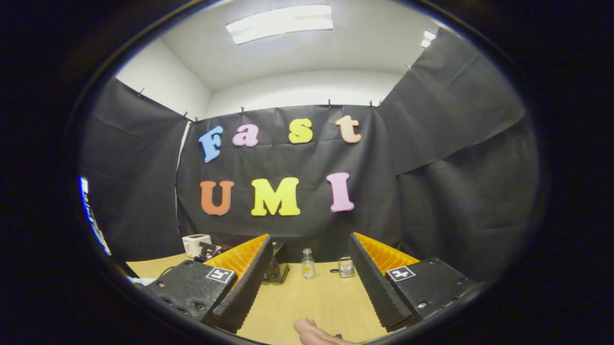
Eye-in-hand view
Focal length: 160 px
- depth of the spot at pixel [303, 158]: 117.8 centimeters
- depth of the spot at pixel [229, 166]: 113.3 centimeters
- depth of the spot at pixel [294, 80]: 204.4 centimeters
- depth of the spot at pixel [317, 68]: 208.1 centimeters
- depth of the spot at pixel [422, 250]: 63.6 centimeters
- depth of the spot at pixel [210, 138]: 116.8 centimeters
